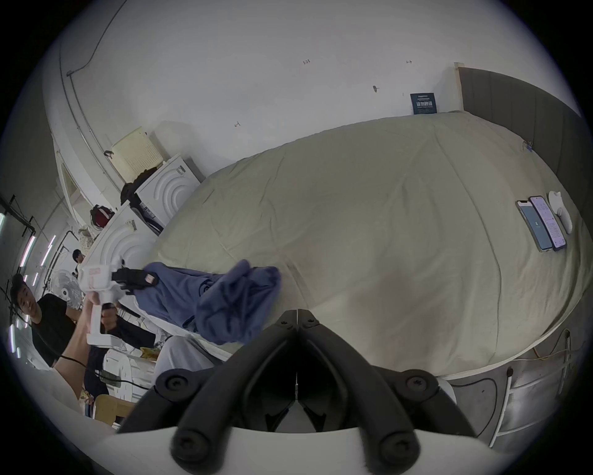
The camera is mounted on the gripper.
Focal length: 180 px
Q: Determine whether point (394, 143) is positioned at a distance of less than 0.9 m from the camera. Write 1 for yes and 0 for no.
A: 1
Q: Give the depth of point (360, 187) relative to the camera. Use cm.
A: 43.0
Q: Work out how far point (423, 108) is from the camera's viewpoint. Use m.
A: 0.708
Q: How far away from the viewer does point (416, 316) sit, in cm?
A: 19.6
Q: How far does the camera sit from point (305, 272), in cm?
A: 32.8
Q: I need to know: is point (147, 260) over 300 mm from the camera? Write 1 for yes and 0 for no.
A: 1
